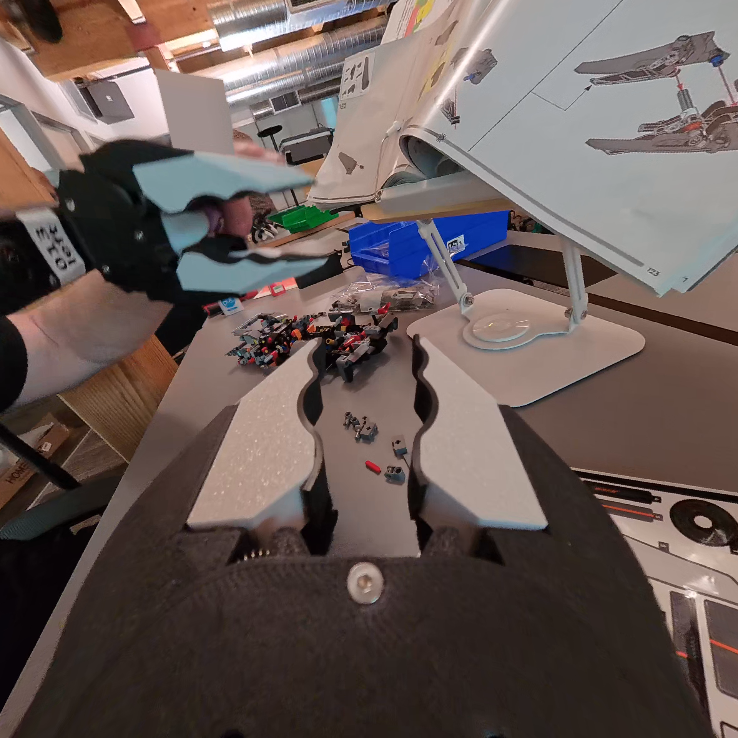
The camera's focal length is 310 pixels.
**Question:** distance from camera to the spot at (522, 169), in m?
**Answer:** 0.182 m.

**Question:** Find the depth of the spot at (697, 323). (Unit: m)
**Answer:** 0.290 m.

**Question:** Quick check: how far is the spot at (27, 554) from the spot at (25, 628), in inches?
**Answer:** 3.6 in.

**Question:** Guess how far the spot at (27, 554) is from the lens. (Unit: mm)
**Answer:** 342 mm.

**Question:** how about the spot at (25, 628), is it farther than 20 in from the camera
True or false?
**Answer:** False.

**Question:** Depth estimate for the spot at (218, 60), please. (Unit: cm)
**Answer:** 488.1 cm.

